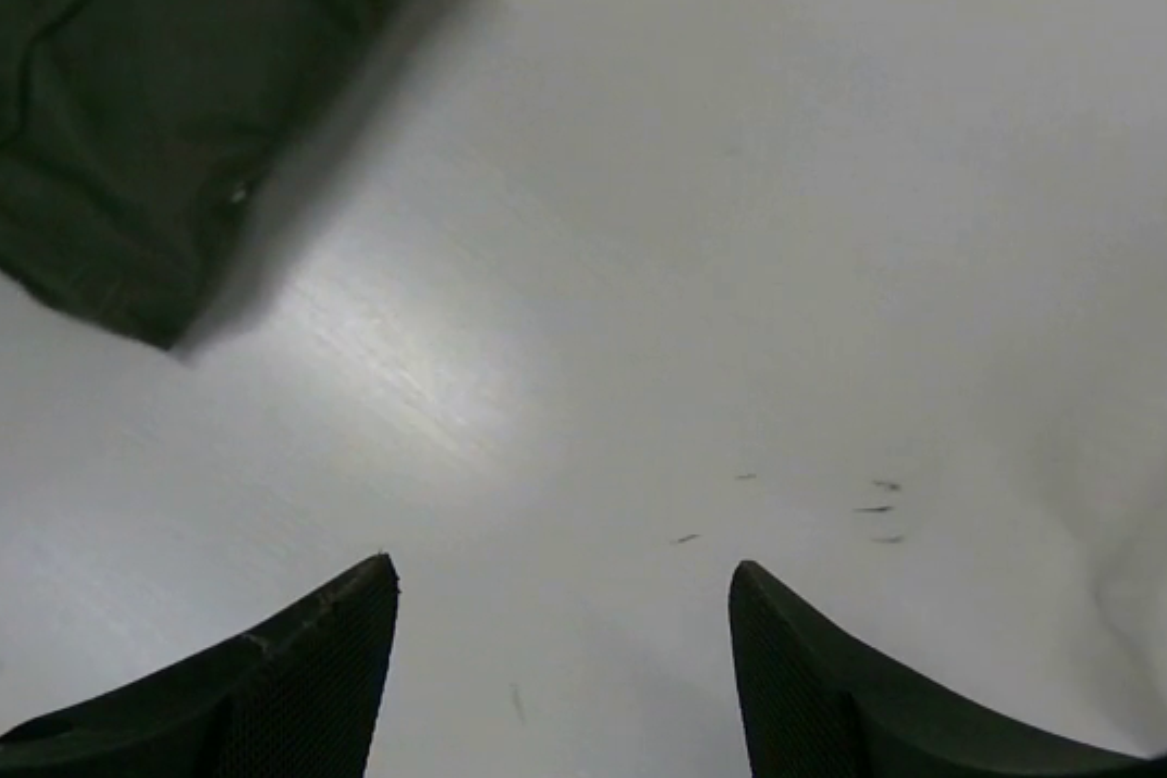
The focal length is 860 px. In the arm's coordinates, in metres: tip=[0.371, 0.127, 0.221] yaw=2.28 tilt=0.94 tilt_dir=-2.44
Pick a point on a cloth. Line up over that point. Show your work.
Cloth: at (88, 114)
Spot straight below the gripper: (577, 555)
Error right in the picture ≈ -0.181 m
Error up in the picture ≈ 0.163 m
Picture right, in the arm's axes = (cos(yaw), sin(yaw)) = (cos(2.28), sin(2.28)) = (-0.651, 0.759)
Picture up, in the arm's axes = (-sin(yaw), cos(yaw)) = (-0.759, -0.651)
Move = error right × picture right + error up × picture up = -0.181 × (-0.651, 0.759) + 0.163 × (-0.759, -0.651) = (-0.006, -0.243) m
Target = tip + move = (0.371, 0.127) + (-0.006, -0.243) = (0.365, -0.116) m
Length of the move = √((-0.006)² + (-0.243)²) = 0.243 m
Lined up to begin with (within 0.02 m)? 0.243 ≥ 0.02, so no
